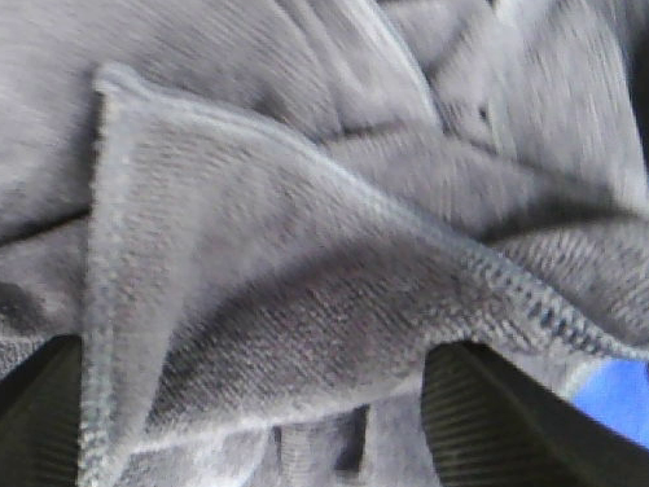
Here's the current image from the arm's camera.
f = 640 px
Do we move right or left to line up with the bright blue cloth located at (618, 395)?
right
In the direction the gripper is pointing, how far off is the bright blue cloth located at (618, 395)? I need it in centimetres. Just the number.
3.6
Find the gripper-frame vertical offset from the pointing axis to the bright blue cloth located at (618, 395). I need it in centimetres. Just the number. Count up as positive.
-3.2
